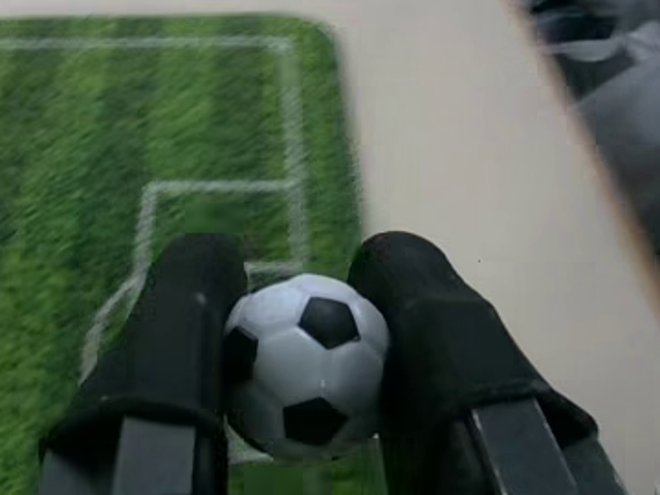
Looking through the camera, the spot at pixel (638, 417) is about 0.12 m away.
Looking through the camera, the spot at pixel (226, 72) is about 0.17 m away.
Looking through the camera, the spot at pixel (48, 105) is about 0.16 m away.
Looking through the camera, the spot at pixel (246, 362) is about 0.08 m away.
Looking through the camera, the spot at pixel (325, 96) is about 0.17 m away.
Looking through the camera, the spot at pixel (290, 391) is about 0.08 m away.
